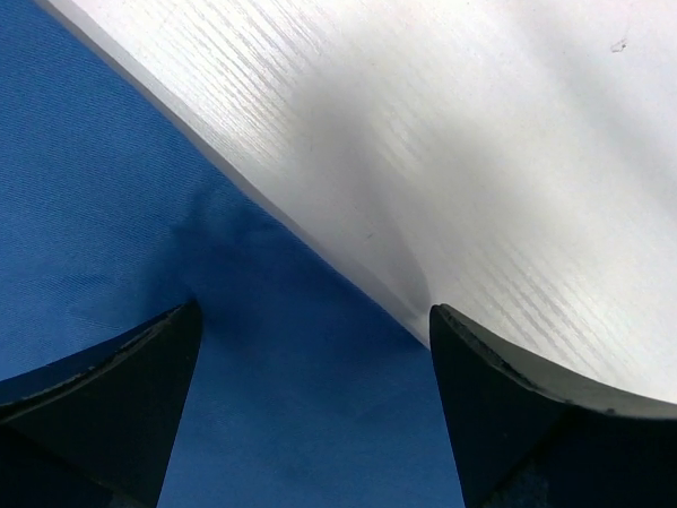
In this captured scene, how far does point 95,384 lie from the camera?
82mm

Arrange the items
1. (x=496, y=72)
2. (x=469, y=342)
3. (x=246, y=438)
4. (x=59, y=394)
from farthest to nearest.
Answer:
(x=246, y=438), (x=496, y=72), (x=469, y=342), (x=59, y=394)

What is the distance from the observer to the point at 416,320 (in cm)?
15.4

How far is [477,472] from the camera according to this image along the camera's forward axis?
0.101m

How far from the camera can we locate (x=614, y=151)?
13.9 cm

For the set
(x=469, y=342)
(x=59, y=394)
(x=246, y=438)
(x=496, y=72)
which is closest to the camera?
(x=59, y=394)

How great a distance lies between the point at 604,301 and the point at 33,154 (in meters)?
0.192

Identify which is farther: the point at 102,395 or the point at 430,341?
the point at 430,341

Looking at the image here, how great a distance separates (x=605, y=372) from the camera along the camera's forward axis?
16.3 cm

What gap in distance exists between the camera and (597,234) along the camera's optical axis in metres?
0.147

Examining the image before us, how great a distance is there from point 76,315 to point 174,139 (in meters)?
0.070

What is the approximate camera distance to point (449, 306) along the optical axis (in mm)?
141

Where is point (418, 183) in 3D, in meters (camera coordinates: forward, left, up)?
(0.140, -0.025, 0.022)

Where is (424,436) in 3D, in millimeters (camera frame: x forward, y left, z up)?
(166, -32, -68)

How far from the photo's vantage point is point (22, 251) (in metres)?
0.141

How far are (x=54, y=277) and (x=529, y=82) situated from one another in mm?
162

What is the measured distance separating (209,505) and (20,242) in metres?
0.121

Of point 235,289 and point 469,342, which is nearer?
point 469,342

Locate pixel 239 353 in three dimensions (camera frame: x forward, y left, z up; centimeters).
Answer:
(15.4, 3.5, -3.5)

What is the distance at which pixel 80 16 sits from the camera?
12.3 centimetres

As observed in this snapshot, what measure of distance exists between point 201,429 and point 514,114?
152 millimetres

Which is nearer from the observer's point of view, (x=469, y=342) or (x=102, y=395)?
(x=102, y=395)

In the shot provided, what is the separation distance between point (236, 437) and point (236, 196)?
0.091 m
